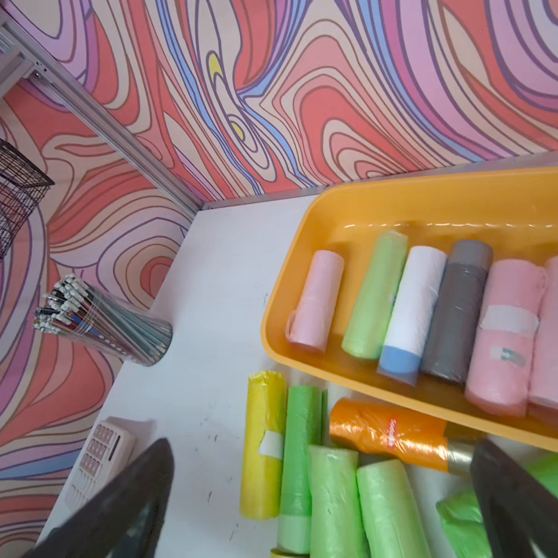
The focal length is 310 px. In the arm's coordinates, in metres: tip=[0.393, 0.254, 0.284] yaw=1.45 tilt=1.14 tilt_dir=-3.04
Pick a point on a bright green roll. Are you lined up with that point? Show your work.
Bright green roll: pixel (337, 531)
Where the gripper would land if it went straight down: (442, 498)
Offset right in the picture: about -0.094 m
Offset up in the picture: about -0.021 m
Picture right, in the arm's axes = (cos(yaw), sin(yaw)) = (cos(1.45), sin(1.45)) = (0.121, 0.993)
Picture up, in the arm's axes = (-sin(yaw), cos(yaw)) = (-0.993, 0.121)
Move = offset right * picture right + offset up * picture up = -0.094 * (0.121, 0.993) + (-0.021) * (-0.993, 0.121) = (0.009, -0.096) m
Goal = tip + move = (0.393, 0.254) + (0.009, -0.096) = (0.402, 0.158) m
Length of the move = sqrt(0.009^2 + (-0.096)^2) = 0.096 m
Lined up (within 0.02 m)? 0.096 >= 0.02, so no
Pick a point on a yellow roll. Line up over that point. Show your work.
Yellow roll: pixel (266, 396)
Where the gripper would land if it went straight down: (442, 498)
Offset right in the picture: about -0.186 m
Offset up in the picture: about 0.101 m
Picture right, in the arm's axes = (cos(yaw), sin(yaw)) = (cos(1.45), sin(1.45)) = (0.121, 0.993)
Picture up, in the arm's axes = (-sin(yaw), cos(yaw)) = (-0.993, 0.121)
Move = offset right * picture right + offset up * picture up = -0.186 * (0.121, 0.993) + 0.101 * (-0.993, 0.121) = (-0.123, -0.172) m
Goal = tip + move = (0.393, 0.254) + (-0.123, -0.172) = (0.270, 0.082) m
Length of the move = sqrt((-0.123)^2 + (-0.172)^2) = 0.211 m
Lined up before the move (within 0.02 m)? 0.211 >= 0.02, so no
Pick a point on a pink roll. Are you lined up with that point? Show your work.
Pink roll: pixel (517, 280)
Where the gripper would land if it went straight down: (442, 498)
Offset right in the picture: about 0.109 m
Offset up in the picture: about 0.163 m
Picture right, in the arm's axes = (cos(yaw), sin(yaw)) = (cos(1.45), sin(1.45)) = (0.121, 0.993)
Picture up, in the arm's axes = (-sin(yaw), cos(yaw)) = (-0.993, 0.121)
Move = offset right * picture right + offset up * picture up = 0.109 * (0.121, 0.993) + 0.163 * (-0.993, 0.121) = (-0.149, 0.128) m
Goal = tip + move = (0.393, 0.254) + (-0.149, 0.128) = (0.244, 0.382) m
Length of the move = sqrt((-0.149)^2 + 0.128^2) = 0.196 m
Lined up (within 0.02 m)? 0.196 >= 0.02, so no
